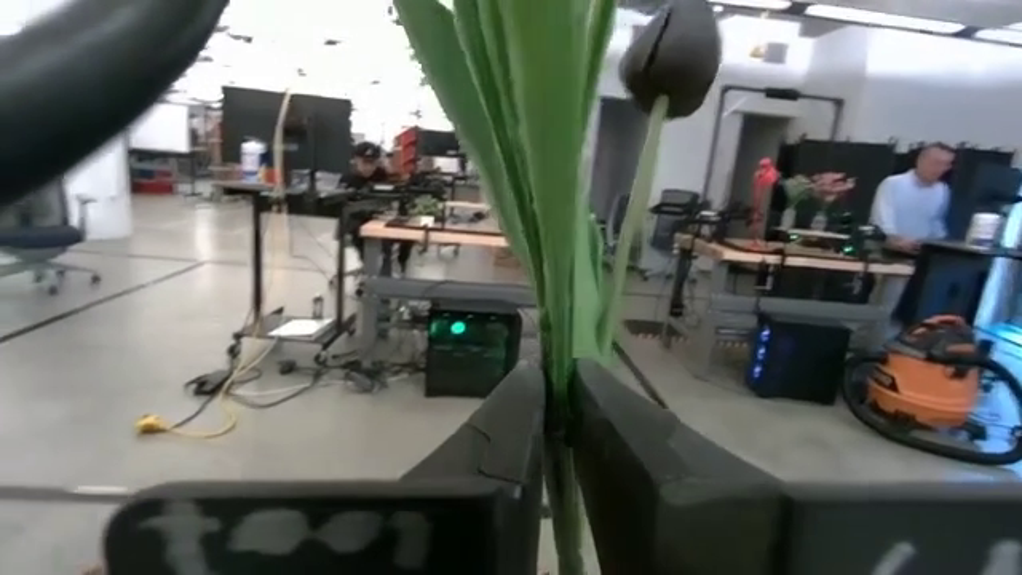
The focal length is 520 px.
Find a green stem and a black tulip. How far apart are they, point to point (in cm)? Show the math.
Green stem: pixel (658, 114), depth ≈ 18.2 cm
Black tulip: pixel (673, 56), depth ≈ 17.0 cm
Gap across the image ≈ 1.5 cm
Depth gap = 18.2 - 17.0 = 1.2 cm
Distance = √(gap across the image² + depth gap²) = √(1.5² + 1.2²) = 1.9 cm
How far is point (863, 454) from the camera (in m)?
2.55
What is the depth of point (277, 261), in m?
3.89
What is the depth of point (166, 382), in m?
2.54
